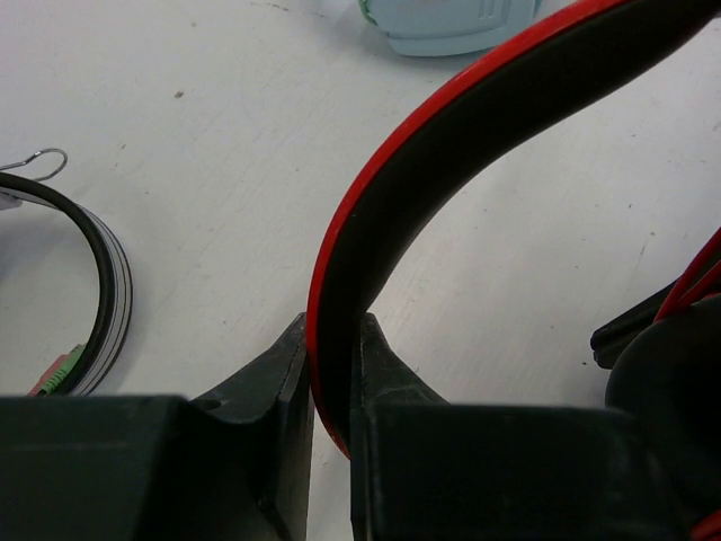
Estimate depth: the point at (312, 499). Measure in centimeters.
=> Looks like 21.6 cm.
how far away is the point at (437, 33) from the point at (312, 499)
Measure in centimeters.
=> That's roughly 28.9 cm.
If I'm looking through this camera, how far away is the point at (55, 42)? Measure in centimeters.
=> It's 34.9 cm away.
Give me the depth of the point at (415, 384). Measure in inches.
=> 3.4 in, roughly.
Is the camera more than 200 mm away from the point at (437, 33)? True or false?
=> true
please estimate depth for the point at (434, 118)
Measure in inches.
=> Around 3.4 in.
